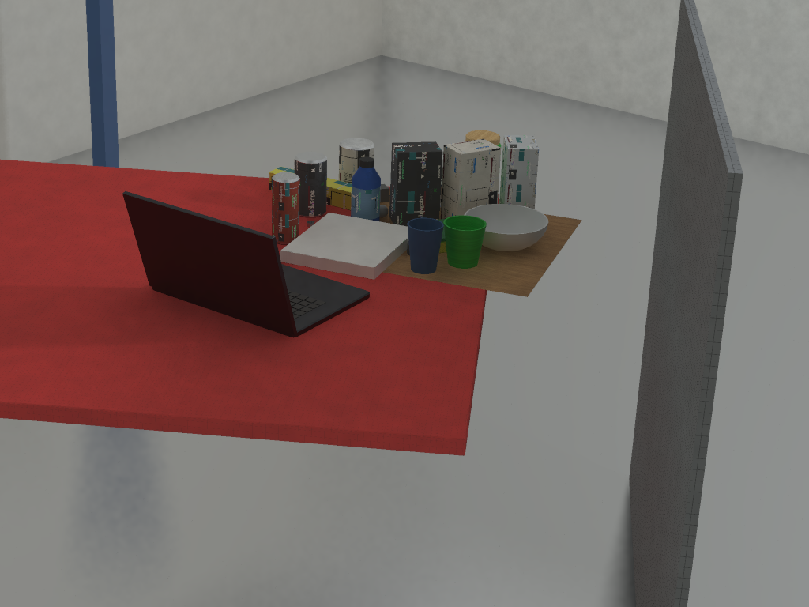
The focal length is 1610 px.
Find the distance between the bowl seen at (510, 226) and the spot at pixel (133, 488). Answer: Approximately 1.06 metres.
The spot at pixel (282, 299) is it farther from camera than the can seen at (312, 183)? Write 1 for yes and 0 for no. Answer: 0
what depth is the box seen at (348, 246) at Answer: Approximately 3.06 metres.
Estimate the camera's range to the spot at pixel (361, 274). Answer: Approximately 2.99 metres.
